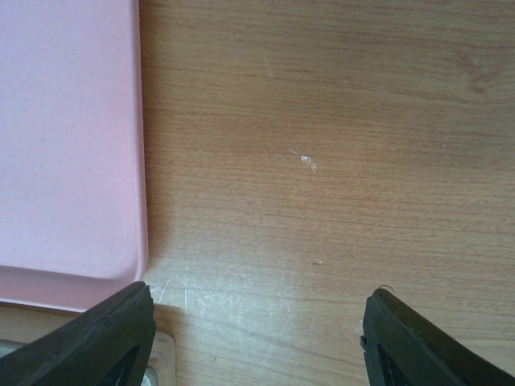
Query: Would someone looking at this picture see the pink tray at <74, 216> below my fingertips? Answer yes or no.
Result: No
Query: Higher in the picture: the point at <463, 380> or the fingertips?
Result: The fingertips
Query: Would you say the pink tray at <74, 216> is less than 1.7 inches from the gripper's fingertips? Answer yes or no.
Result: No
